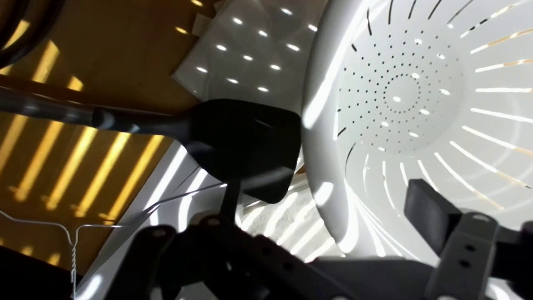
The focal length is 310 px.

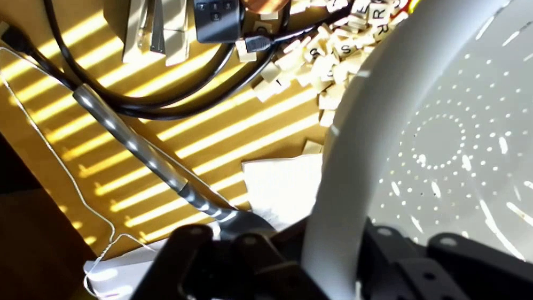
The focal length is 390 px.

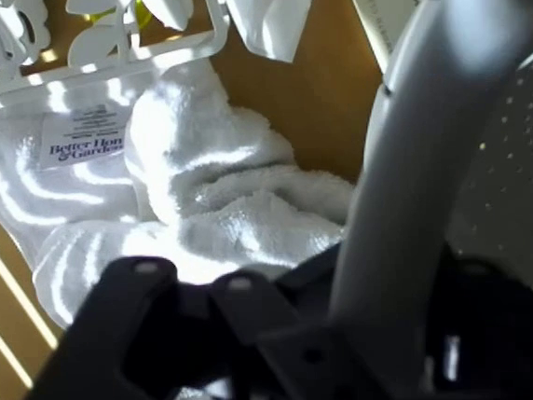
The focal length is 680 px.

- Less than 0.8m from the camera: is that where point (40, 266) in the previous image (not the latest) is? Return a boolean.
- false
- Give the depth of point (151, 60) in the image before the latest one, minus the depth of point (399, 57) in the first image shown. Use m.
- 0.147m
